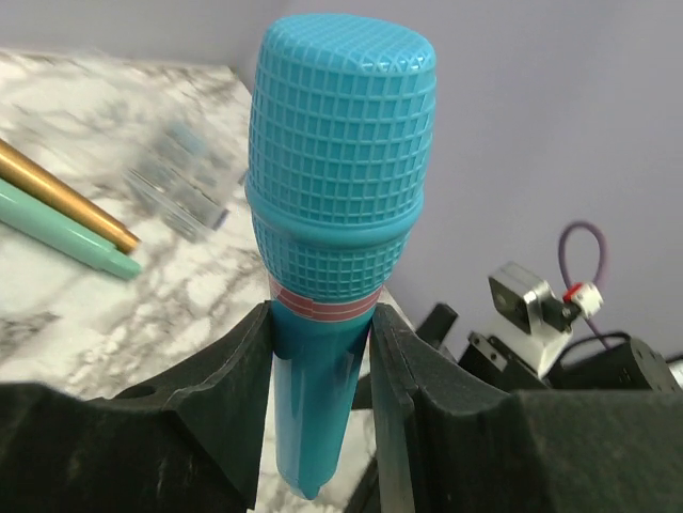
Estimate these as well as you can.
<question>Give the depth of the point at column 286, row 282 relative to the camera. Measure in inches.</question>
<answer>About 4.4 inches.</answer>
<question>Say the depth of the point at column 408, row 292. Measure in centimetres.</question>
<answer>About 89.4 centimetres.</answer>
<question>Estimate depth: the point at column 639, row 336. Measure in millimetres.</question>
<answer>About 723 millimetres.</answer>
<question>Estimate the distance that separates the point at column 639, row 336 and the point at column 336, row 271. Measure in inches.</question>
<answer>About 32.2 inches.</answer>
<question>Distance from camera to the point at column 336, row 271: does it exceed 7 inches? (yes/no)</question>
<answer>No.</answer>
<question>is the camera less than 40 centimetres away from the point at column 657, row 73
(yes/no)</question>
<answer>No.</answer>
